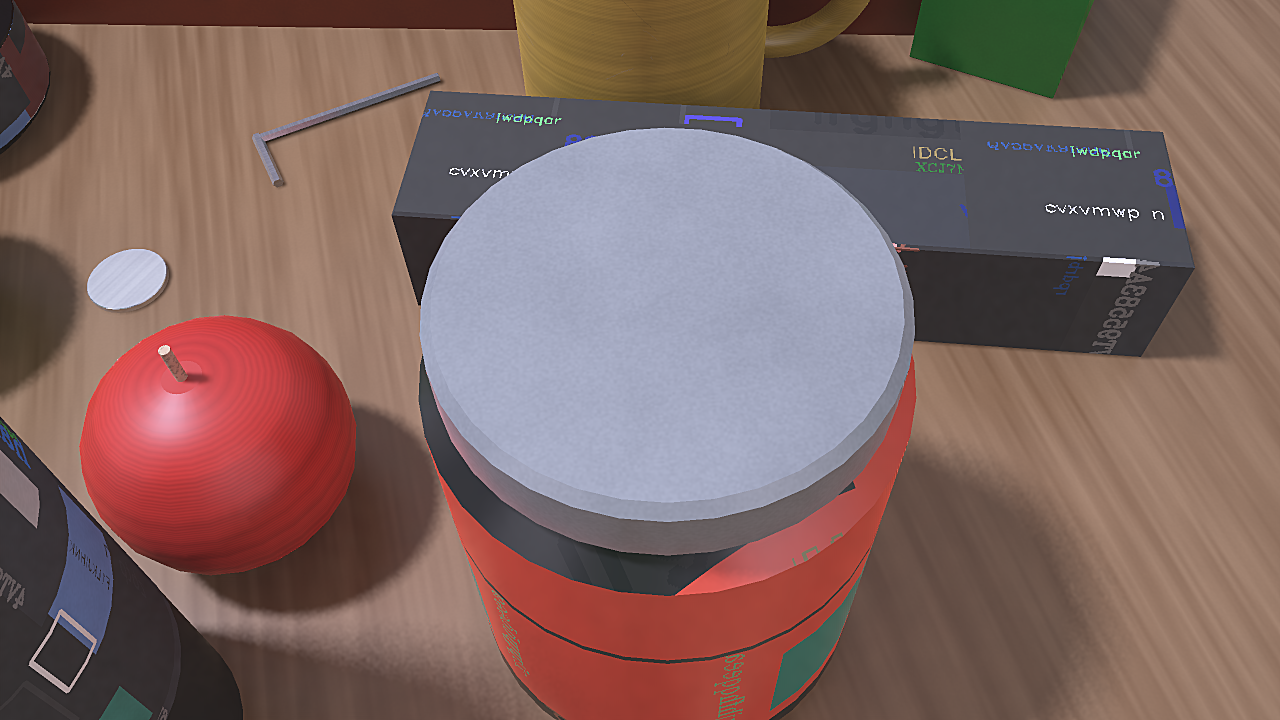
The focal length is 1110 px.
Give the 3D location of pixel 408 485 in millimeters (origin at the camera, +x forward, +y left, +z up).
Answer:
(287, 60, -33)

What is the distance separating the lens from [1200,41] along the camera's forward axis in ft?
1.250

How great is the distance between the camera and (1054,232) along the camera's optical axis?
0.919 feet

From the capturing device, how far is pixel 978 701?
0.827 ft

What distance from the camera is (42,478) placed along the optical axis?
177mm

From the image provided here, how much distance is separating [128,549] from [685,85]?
0.192 metres

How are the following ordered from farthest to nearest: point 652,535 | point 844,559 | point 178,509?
1. point 178,509
2. point 844,559
3. point 652,535

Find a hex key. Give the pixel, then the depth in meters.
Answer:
(330, 116), 0.365 meters

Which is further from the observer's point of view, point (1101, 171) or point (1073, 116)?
point (1073, 116)

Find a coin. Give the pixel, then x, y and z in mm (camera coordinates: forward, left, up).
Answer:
(128, 280), at (326, 151, 23)

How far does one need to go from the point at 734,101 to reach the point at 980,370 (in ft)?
0.349

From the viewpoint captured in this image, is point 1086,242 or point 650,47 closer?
point 1086,242

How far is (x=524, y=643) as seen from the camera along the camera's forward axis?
0.699 feet

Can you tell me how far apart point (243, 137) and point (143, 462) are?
0.532 ft

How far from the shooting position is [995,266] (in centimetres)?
28.1

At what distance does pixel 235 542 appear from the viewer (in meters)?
0.242

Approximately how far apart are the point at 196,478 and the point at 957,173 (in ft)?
0.660

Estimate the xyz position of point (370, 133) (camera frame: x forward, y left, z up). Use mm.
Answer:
(363, 88, 74)

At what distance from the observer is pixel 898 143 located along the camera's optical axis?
0.982 feet
